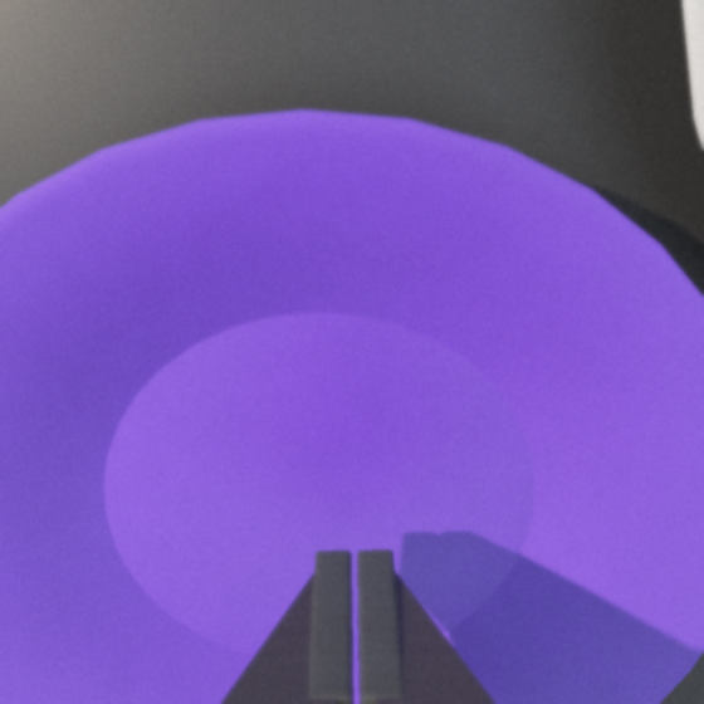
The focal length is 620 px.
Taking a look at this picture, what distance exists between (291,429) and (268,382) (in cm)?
1.1

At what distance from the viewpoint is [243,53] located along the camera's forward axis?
9.9cm

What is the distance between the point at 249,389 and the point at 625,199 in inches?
3.03

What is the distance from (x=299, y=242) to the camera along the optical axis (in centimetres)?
10.0

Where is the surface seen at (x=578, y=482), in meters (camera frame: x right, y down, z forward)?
(0.046, 0.026, 0.125)

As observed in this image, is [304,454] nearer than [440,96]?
No

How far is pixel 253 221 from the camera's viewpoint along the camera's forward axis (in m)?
0.096

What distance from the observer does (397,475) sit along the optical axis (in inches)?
5.04

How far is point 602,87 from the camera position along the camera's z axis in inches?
4.05

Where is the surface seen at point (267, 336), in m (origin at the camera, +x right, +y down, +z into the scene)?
(-0.016, -0.003, 0.115)

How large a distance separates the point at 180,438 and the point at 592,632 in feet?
0.318

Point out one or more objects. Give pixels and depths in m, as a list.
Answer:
- plate (342, 409): 0.121 m

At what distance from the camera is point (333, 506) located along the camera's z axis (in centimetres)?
13.1

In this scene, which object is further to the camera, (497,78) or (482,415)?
(482,415)

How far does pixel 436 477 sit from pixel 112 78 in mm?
94

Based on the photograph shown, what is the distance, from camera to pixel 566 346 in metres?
0.109

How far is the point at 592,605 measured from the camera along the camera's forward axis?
133mm

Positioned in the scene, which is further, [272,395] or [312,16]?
[272,395]
